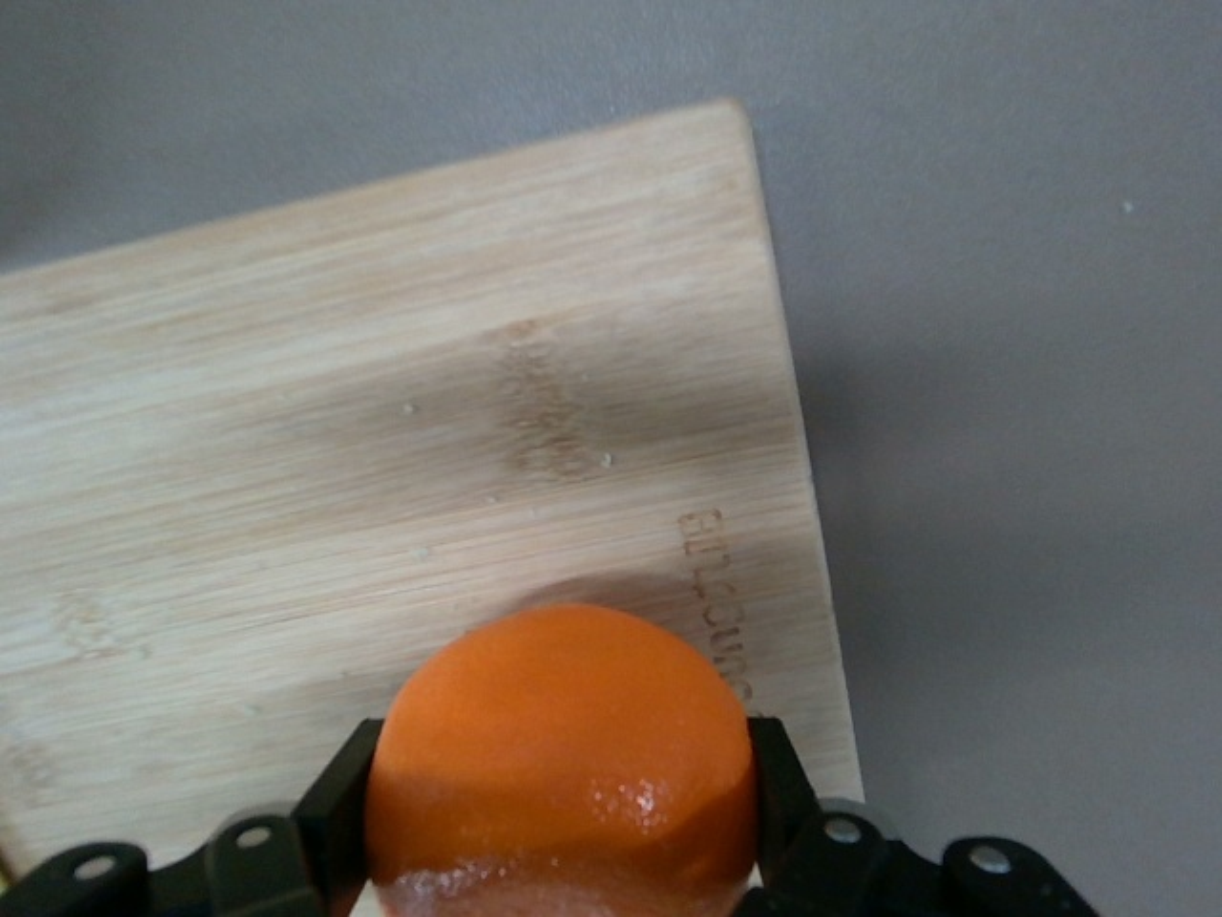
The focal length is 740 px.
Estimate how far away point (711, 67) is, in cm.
15.9
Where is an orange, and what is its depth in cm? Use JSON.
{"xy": [562, 755], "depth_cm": 11.9}
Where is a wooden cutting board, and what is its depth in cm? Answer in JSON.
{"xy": [333, 430], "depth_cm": 16.7}
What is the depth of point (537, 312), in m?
0.160
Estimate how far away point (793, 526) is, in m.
0.170
